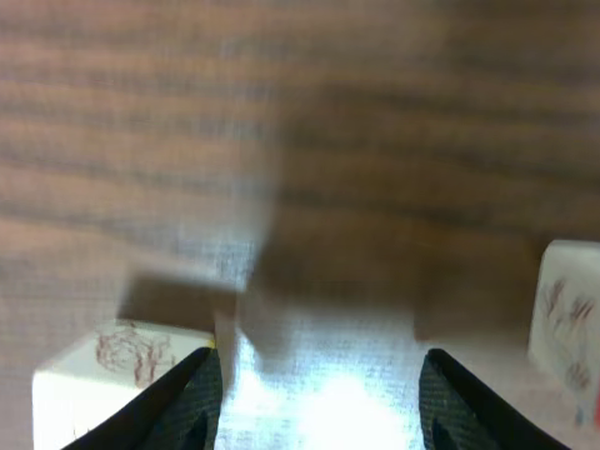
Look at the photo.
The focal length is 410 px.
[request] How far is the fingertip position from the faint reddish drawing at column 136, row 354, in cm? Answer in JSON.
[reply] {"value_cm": 4.4}
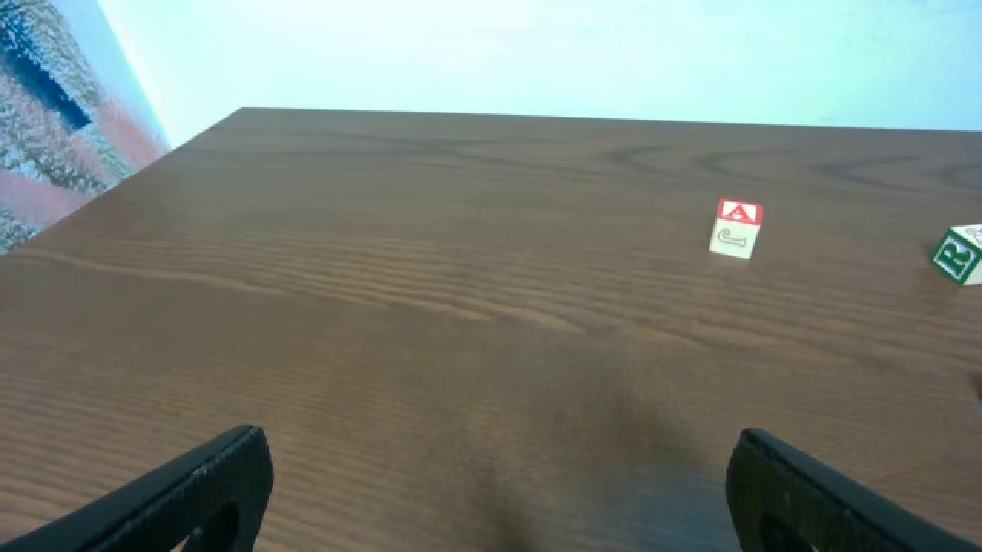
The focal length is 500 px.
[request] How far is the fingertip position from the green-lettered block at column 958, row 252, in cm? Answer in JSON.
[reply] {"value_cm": 39.7}
